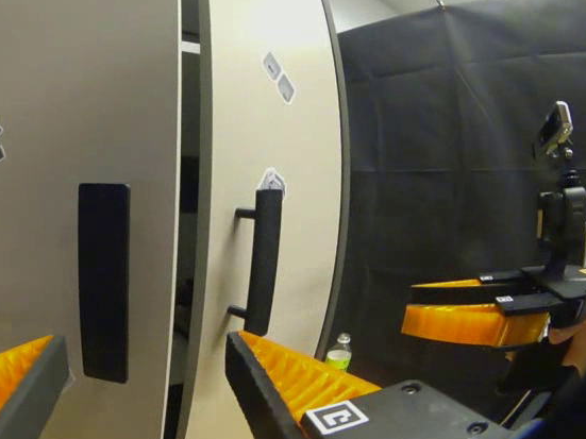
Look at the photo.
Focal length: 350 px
Question: How far is the point at (x=384, y=124) from the point at (x=432, y=156), in m?
Answer: 0.24

Question: Give me the range from the camera to the point at (x=384, y=124). Measure in m.
Answer: 1.28

Question: Which is nearer to the camera, would you say: the point at (x=323, y=406) or the point at (x=432, y=156)?
Answer: point at (x=323, y=406)

Question: So which is further, the point at (x=265, y=368) or the point at (x=400, y=271)?
Answer: point at (x=400, y=271)

Question: How far into the scene is the point at (x=362, y=252), counting from the camera, in m?
Answer: 1.38

Question: Camera-to-point at (x=369, y=16) range, in m?
Answer: 1.91

